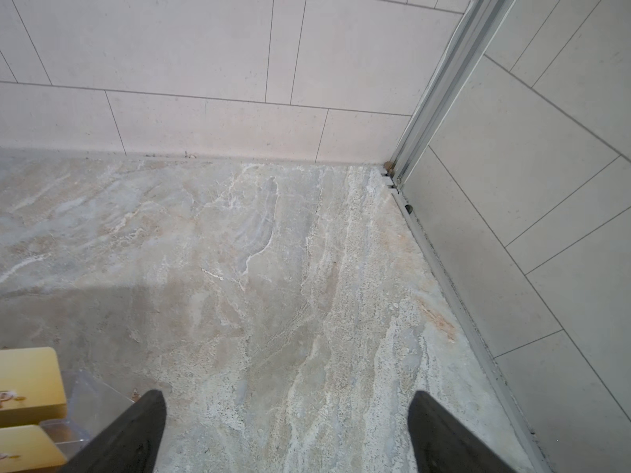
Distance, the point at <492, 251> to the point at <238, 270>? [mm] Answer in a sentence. The point at <238, 270> lies at a distance from the point at <492, 251> of about 326mm.
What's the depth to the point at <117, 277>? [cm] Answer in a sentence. From the lens, the point at <117, 277> is about 25.5cm away.
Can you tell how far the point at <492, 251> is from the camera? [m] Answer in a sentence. The z-distance from the camera to the point at <492, 251> is 0.376m.
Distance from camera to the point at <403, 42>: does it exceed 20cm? Yep.
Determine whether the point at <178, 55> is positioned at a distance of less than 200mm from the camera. Nope.
